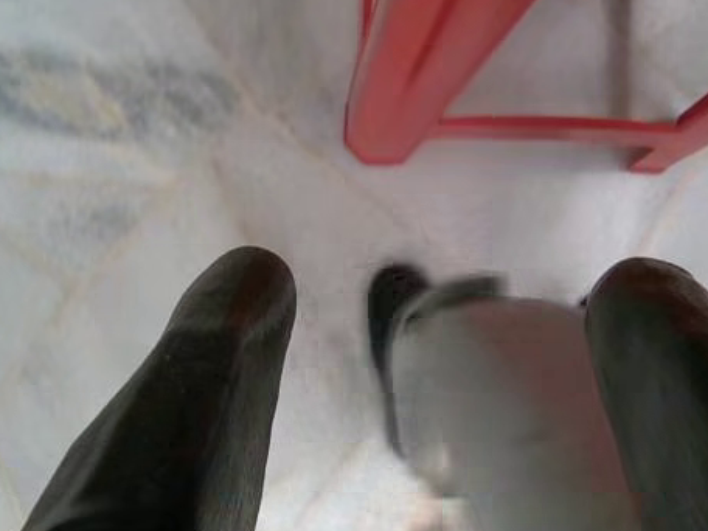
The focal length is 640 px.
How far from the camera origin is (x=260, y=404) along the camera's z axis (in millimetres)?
83

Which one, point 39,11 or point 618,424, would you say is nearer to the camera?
point 618,424

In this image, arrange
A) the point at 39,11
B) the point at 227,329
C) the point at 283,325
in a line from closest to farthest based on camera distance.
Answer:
the point at 227,329
the point at 283,325
the point at 39,11

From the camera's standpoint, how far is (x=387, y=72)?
40.4cm

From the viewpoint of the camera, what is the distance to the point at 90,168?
24.51 inches

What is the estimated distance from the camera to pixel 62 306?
627mm

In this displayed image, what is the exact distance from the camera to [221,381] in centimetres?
6.8

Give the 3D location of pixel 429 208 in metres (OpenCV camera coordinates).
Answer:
(0.075, -0.055, 0.625)

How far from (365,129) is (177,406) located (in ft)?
1.599

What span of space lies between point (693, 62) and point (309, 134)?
0.401 meters

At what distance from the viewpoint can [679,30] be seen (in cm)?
62.7

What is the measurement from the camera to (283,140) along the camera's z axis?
2.039ft

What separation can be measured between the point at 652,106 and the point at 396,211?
0.286 m

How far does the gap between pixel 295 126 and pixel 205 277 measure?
54.4 centimetres

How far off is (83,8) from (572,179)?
1.648ft

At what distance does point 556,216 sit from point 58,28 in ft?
1.691

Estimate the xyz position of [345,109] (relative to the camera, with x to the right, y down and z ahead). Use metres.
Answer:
(-0.007, -0.151, 0.619)

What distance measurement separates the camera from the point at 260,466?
0.087m

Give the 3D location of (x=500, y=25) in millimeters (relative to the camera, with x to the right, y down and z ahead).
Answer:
(68, -110, 288)

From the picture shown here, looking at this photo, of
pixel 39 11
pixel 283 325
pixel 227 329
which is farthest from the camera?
pixel 39 11

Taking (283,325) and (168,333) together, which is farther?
(283,325)

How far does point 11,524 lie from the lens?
634 millimetres

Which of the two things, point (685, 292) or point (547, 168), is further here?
point (547, 168)
